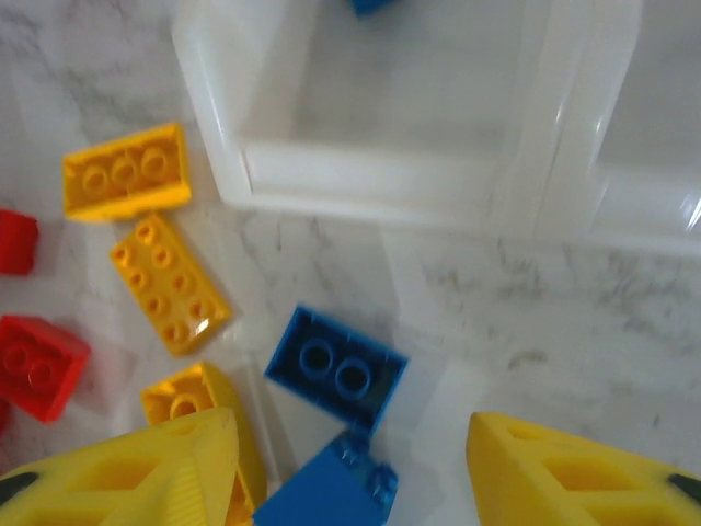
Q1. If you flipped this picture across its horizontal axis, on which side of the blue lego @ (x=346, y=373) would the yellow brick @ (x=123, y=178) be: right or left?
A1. Left

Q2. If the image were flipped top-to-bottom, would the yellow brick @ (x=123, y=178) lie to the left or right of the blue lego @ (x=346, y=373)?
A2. Left

